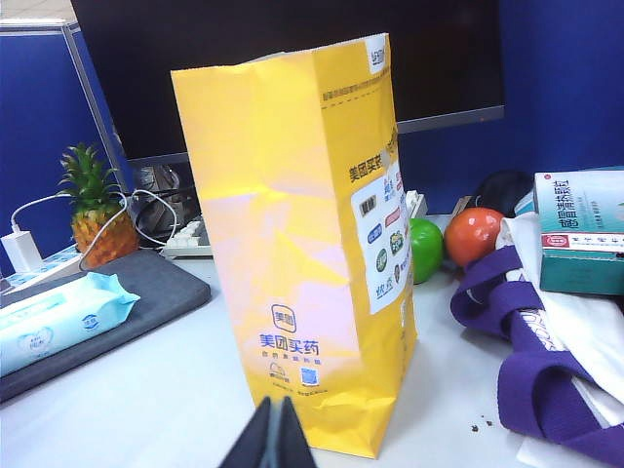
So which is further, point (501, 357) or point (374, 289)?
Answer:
Point (501, 357)
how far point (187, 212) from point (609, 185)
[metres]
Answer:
0.697 m
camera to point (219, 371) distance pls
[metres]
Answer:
0.456 m
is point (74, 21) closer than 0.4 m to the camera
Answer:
No
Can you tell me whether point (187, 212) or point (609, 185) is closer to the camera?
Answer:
Point (609, 185)
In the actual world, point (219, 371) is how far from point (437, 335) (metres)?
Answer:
0.223 m
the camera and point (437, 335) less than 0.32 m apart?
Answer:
No
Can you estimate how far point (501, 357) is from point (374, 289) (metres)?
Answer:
0.182 m
